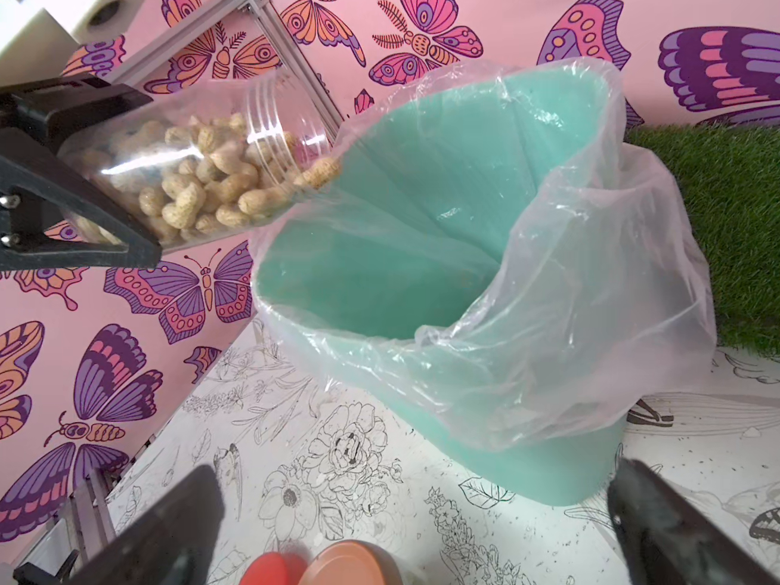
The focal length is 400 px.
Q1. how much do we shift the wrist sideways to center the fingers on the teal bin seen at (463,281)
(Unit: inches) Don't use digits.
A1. Right by two inches

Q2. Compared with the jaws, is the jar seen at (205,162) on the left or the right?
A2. Left

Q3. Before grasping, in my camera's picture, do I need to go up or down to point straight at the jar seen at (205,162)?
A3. Up

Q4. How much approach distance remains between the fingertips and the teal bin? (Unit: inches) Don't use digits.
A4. Eleven inches

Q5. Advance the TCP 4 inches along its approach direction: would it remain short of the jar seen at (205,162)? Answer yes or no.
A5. Yes

